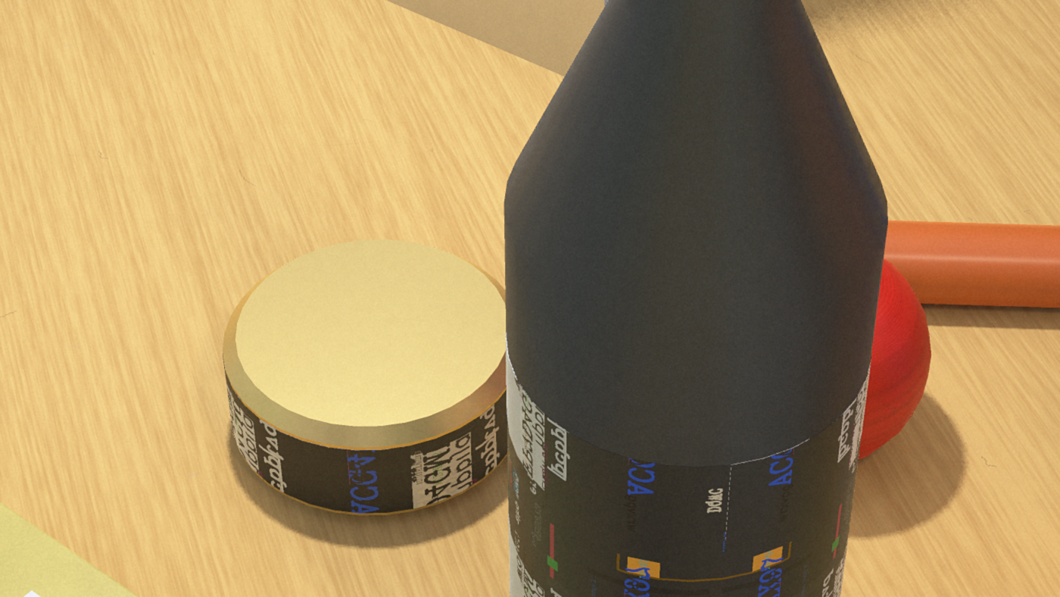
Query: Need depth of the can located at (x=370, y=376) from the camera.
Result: 645 mm.
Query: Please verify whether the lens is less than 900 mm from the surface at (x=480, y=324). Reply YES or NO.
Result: YES.
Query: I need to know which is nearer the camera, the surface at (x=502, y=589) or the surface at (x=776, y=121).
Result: The surface at (x=776, y=121).
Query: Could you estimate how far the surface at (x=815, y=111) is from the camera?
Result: 434 mm.
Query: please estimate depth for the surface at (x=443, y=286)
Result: 673 mm.
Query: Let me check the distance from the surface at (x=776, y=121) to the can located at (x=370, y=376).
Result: 242 mm.
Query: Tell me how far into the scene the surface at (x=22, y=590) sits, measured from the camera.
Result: 585 mm.
